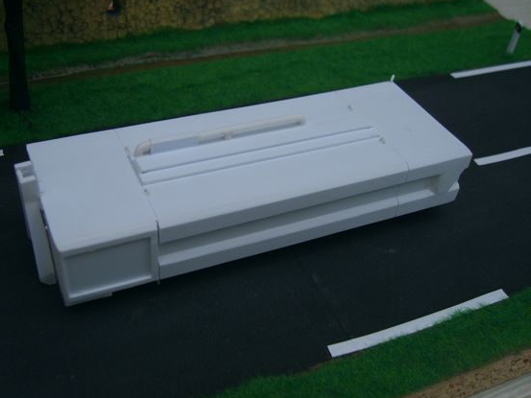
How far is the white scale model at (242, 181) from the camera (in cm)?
12.8
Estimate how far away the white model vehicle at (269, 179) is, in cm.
12.8
